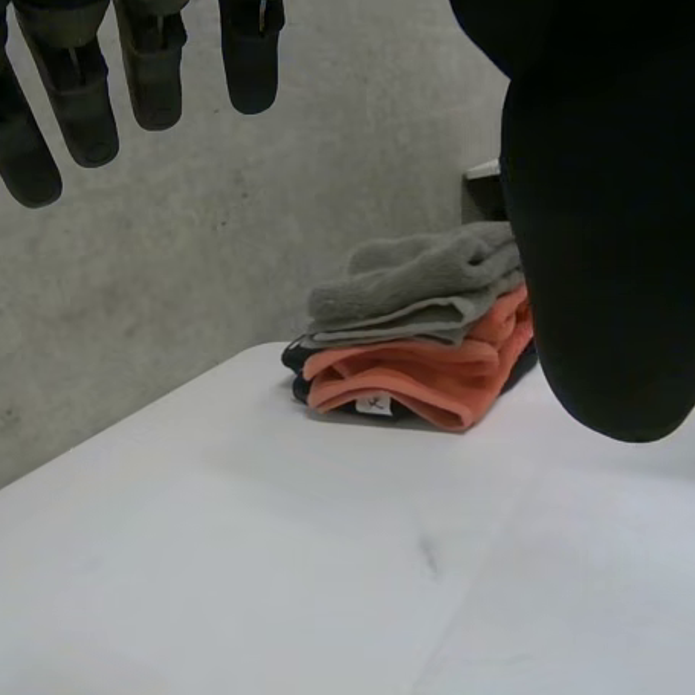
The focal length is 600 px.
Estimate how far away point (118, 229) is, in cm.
82.3
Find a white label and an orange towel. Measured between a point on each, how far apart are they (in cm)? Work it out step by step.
White label: at (379, 404), depth ~ 59.9 cm
Orange towel: at (443, 382), depth ~ 57.0 cm
Gap across the image ~ 6.1 cm
Depth gap = 59.9 - 57.0 = 2.9 cm
Total distance = sqrt(gap across the image**2 + depth gap**2) = sqrt(6.1**2 + 2.9**2) = 6.8 cm
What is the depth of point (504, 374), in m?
0.59
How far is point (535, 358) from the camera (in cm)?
68.5
